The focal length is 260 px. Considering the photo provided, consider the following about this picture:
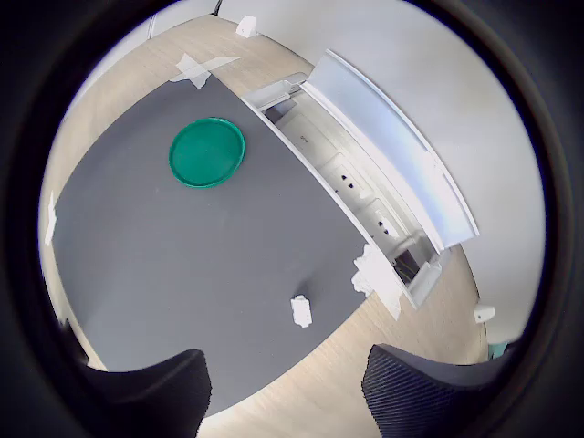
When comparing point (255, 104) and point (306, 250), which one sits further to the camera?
point (255, 104)

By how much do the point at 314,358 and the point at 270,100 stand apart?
31.6cm

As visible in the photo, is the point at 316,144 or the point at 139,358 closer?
the point at 139,358

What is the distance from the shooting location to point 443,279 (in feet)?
0.977

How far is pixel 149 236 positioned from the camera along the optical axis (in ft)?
0.723

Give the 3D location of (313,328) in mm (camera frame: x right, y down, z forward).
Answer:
(19, 102, 243)

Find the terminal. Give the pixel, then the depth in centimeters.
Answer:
[300, 312], 23.2 centimeters

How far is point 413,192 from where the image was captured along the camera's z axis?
0.999ft

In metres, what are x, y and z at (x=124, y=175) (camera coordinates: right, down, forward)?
(-0.198, -0.059, 0.223)

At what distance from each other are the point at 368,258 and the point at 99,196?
33.2 cm

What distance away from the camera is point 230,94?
0.277 meters

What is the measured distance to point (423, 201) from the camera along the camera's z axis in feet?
0.977

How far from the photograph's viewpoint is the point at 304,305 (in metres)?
0.227

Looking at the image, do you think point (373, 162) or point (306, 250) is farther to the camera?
point (373, 162)

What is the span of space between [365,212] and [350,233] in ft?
0.393

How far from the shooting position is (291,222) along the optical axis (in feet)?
0.855

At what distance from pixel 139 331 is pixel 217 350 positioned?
9.3cm

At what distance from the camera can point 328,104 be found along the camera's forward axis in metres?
0.317
